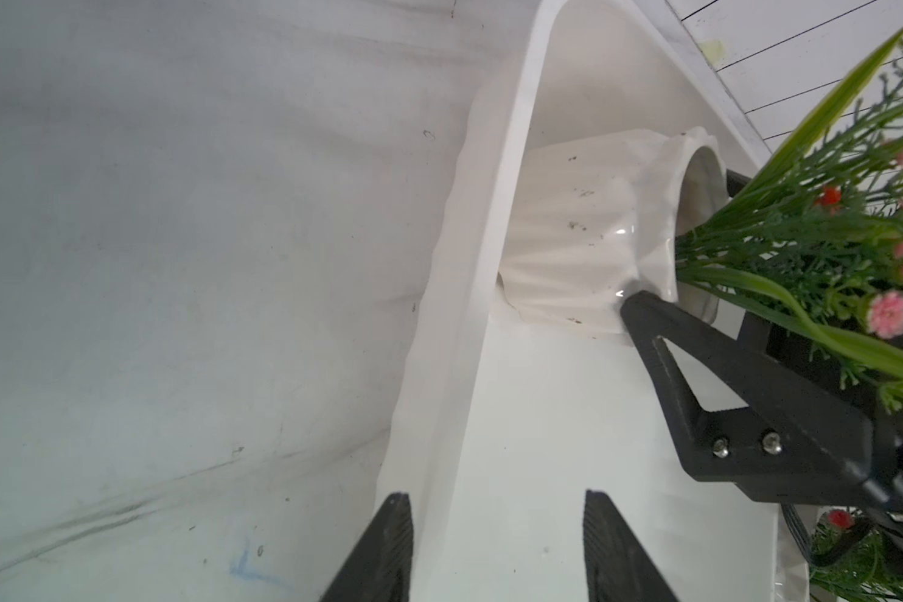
Prompt: Does the potted gypsophila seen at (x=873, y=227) appear somewhere other than right of the photo's centre?
[A] yes
[B] no
Response: B

Prompt: If someone looks at a mirrored copy of this photo, which side, left or right, should they search for the potted gypsophila?
[A] right
[B] left
Response: B

